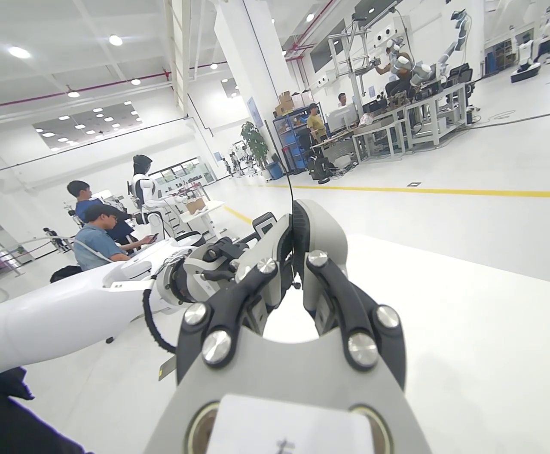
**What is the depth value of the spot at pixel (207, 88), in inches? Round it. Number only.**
228

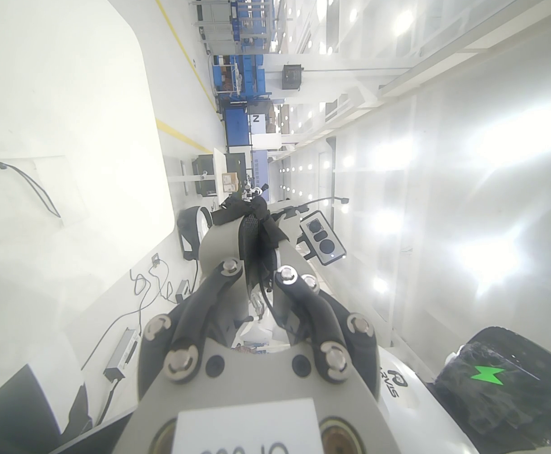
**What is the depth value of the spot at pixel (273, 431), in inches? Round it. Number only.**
2

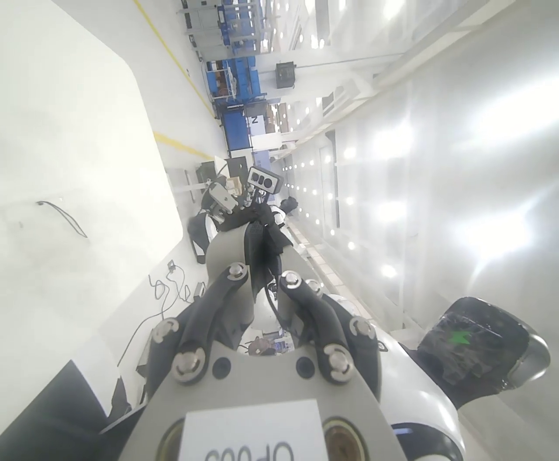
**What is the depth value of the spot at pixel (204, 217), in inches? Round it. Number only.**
96

